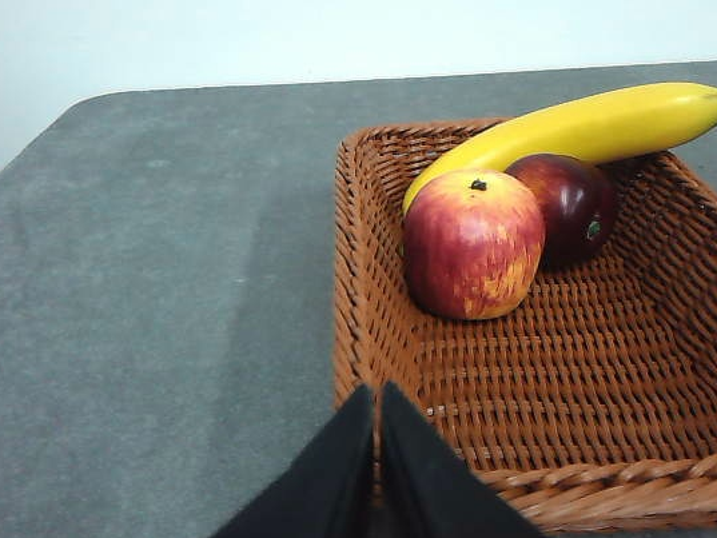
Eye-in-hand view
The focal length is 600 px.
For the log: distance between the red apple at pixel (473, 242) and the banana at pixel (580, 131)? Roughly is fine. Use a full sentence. A string stretched from the red apple at pixel (473, 242) to the banana at pixel (580, 131) would measure 12 centimeters.
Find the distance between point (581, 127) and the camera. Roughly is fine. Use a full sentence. From where the picture was taken, point (581, 127) is about 34 centimeters away.
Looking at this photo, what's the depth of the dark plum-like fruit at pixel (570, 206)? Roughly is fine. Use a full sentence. In camera coordinates, the dark plum-like fruit at pixel (570, 206) has a depth of 32 centimeters.
